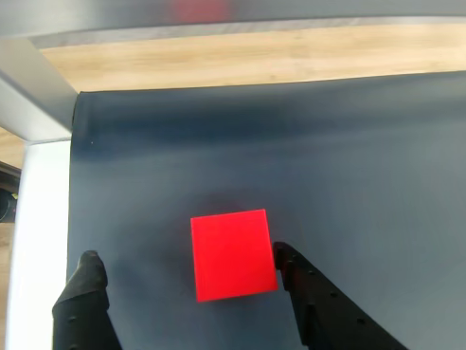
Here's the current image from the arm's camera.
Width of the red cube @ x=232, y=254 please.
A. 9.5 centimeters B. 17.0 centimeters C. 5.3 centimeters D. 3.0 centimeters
D. 3.0 centimeters
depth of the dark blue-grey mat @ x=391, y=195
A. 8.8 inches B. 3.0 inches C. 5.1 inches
C. 5.1 inches
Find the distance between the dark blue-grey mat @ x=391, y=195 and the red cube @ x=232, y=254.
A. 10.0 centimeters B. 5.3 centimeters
A. 10.0 centimeters
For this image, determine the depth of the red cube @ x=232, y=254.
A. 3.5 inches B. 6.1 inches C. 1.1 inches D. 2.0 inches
A. 3.5 inches
